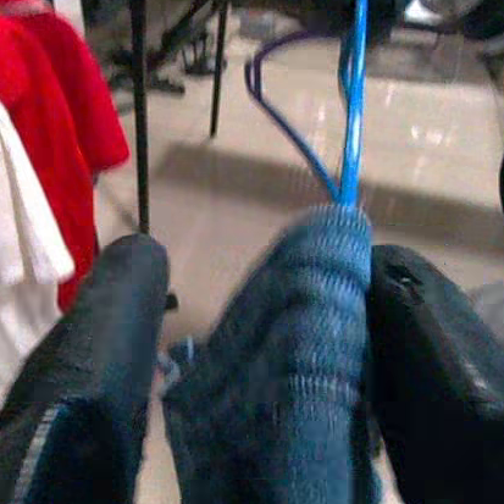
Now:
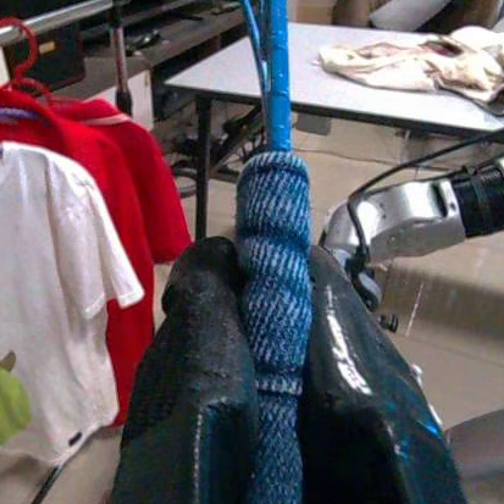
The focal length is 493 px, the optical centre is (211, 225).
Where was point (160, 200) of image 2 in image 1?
[94, 105]
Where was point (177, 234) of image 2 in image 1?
[117, 147]
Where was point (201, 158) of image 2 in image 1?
[138, 62]
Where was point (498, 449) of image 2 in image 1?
hidden
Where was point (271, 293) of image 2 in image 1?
moved
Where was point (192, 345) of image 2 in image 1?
on the gripper
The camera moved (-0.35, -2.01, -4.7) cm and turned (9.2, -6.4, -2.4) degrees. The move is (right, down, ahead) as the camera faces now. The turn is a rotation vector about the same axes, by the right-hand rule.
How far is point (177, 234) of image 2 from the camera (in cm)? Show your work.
Same point in image 1: (117, 147)
Lens distortion: small
Without the rotation = (117, 147) rotated by (-9.2, 6.4, 2.4) degrees = (176, 225)
Disparity in y = 225 - 234 = -9 px, too small to triangulate
Depth ≈ 79.3 cm
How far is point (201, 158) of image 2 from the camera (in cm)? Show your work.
Same point in image 1: (138, 62)
Lens distortion: small
Without the rotation = (138, 62) rotated by (-9.2, 6.4, 2.4) degrees = (200, 146)
Disparity in y = 146 - 158 = -12 px
Pixels from centre = 146 - 225 = -79 px
Depth = (focal length · move down - pixels from centre · move ahead) / disparity = (493 · (-2.01) - (-79) · (-4.7)) / (-12) = (-990.93 - 371.3) / (-12) = -1362.23 / (-12) = 113.5 cm
